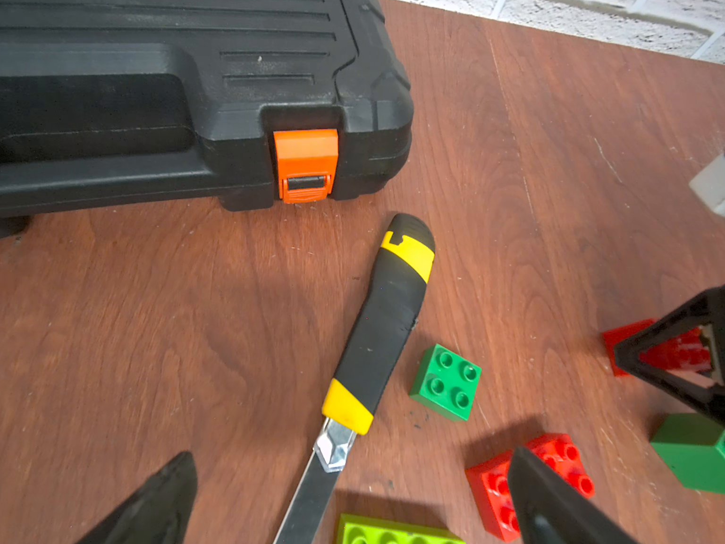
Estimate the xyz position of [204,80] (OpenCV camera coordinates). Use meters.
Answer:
(-0.081, -0.091, 0.162)

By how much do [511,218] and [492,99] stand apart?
0.428 ft

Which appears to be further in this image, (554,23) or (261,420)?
(554,23)

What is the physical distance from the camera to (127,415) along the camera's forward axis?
0.17 metres

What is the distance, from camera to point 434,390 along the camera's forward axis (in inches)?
7.30

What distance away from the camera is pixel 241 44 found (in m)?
0.18

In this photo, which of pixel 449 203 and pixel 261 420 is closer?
pixel 261 420

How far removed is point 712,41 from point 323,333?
63.9cm

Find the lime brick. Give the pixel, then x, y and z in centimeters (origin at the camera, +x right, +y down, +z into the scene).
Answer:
(400, 536), at (1.9, 12.3, 15.6)

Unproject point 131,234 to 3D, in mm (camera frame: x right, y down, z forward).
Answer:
(-152, -23, 206)

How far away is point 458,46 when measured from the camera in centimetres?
34.5

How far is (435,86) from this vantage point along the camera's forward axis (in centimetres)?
31.6

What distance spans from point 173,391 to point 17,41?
0.18 metres

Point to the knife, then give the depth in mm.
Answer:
[391, 321], 199 mm

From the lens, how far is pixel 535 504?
8.0cm

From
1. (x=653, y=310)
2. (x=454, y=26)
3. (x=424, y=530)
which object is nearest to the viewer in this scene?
(x=424, y=530)

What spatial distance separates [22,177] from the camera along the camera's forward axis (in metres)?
0.15

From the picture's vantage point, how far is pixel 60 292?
185 millimetres
